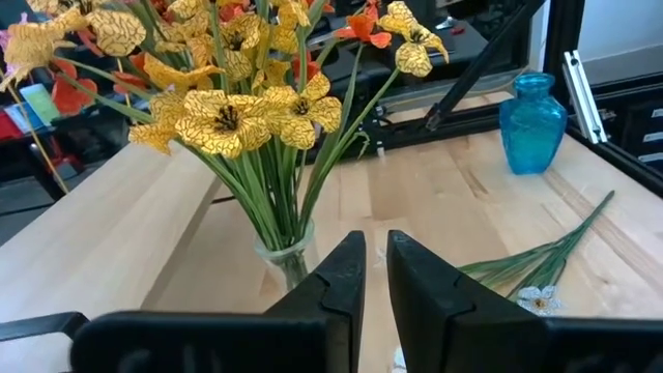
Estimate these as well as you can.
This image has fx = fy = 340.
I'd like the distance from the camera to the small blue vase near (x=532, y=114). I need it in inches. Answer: 16.7 inches, roughly.
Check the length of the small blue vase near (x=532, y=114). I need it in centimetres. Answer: 13.4 centimetres, roughly.
